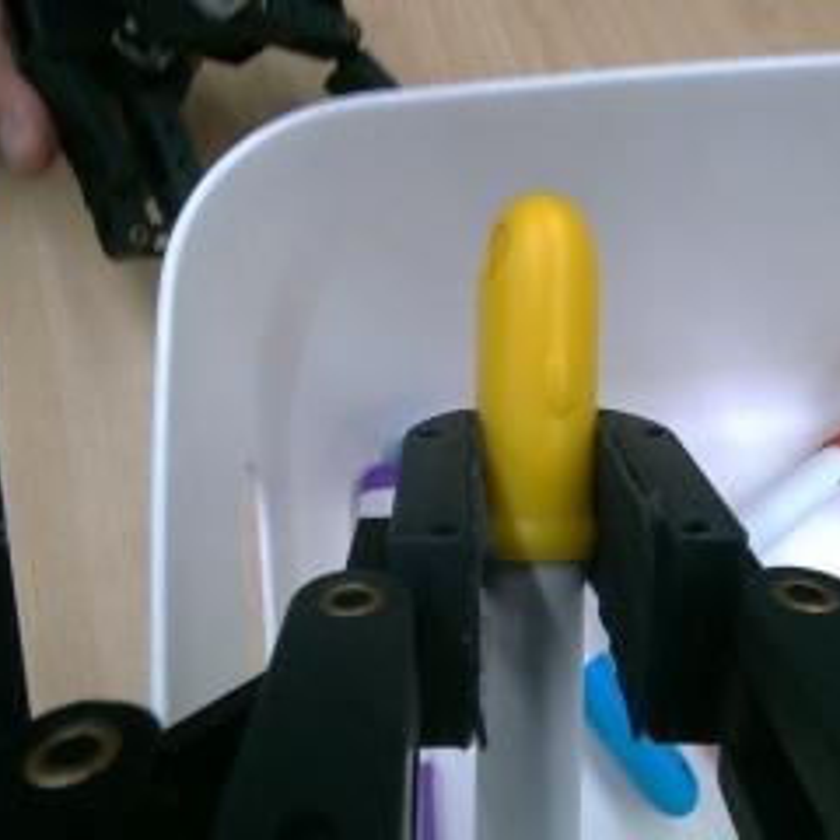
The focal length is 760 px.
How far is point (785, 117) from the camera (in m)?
0.144
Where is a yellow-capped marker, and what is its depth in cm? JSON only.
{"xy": [537, 295], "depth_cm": 9.6}
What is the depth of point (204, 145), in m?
0.300
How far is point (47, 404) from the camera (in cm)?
25.8
